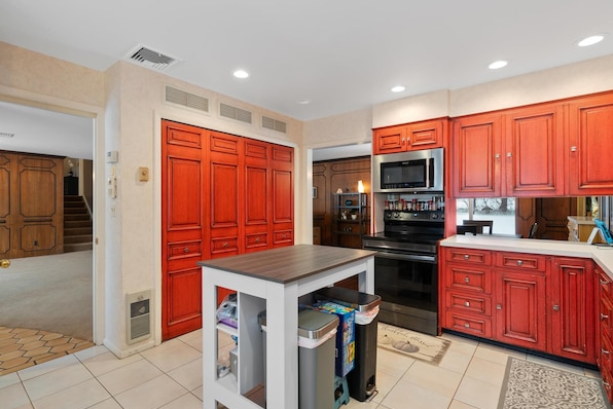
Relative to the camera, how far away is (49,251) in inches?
316

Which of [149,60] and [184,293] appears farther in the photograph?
[184,293]

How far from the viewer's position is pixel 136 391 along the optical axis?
2228 millimetres

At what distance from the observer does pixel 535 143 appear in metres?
2.95

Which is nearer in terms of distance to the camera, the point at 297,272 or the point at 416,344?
the point at 297,272

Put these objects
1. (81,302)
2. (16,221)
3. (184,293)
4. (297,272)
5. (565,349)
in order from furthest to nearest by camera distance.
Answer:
1. (16,221)
2. (81,302)
3. (184,293)
4. (565,349)
5. (297,272)

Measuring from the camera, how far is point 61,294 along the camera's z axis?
14.9 feet

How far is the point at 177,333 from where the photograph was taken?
3.13 meters

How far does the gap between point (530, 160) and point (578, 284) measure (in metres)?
1.16

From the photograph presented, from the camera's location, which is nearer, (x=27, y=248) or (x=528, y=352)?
(x=528, y=352)

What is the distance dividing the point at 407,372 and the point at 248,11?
115 inches

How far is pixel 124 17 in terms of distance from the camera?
2.09 meters

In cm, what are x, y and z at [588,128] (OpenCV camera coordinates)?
(245, -66, 271)

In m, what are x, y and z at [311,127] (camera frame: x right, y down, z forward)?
(0.07, -1.16, 4.66)

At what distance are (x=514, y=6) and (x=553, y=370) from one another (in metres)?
2.71

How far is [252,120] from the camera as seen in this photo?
13.0 ft

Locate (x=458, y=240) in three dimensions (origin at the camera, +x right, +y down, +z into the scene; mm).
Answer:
(1570, 377, 3217)

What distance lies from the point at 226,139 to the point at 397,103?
2.07 m

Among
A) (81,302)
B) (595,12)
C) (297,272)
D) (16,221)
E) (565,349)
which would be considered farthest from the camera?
(16,221)

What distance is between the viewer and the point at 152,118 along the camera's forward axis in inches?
116

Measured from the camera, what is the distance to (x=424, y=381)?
2.35 m

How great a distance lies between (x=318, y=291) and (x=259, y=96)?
7.89ft

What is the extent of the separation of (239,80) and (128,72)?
3.29 feet
